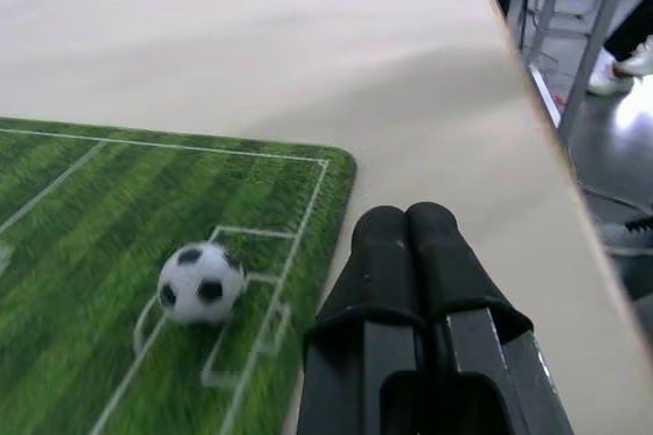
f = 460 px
> Planning a pinch grasp on the soccer ball seen at <201, 279>: how wide is it?
0.024 m
> In this picture, how far from the camera is the soccer ball seen at <201, 279>?
0.129 m
